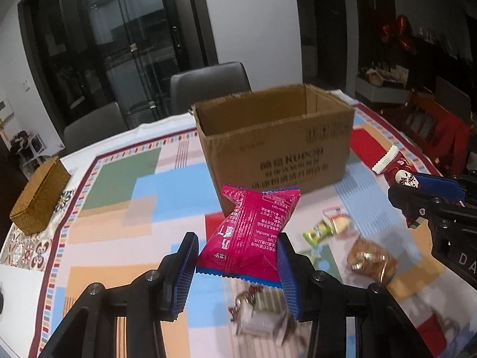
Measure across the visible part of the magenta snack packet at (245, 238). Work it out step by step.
Actual size ≈ 5.3 cm
Edges: (237, 277), (257, 191)
Size in pixels = √((257 - 237)² + (277 - 191)²) = 88 px
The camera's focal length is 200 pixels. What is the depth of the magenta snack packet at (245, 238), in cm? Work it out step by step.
Depth = focal length × actual size / size in pixels = 200 × 5.3 / 88 = 12.0 cm
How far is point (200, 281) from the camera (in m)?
0.266
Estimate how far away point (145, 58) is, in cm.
117.2
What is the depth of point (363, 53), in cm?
170.8
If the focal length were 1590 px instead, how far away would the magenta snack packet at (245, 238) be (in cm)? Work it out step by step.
Depth = focal length × actual size / size in pixels = 1590 × 5.3 / 88 = 95.8 cm
